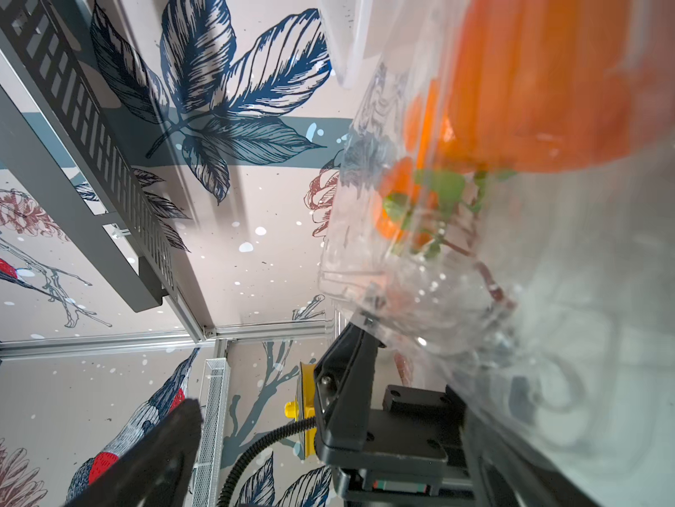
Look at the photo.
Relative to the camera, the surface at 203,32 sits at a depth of 33.2 cm.
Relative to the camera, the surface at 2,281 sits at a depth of 60.3 cm.
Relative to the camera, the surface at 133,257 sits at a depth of 36.2 cm.
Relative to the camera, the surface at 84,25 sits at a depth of 31.2 cm.
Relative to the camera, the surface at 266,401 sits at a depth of 79.2 cm.
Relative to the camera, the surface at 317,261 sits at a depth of 68.4 cm.
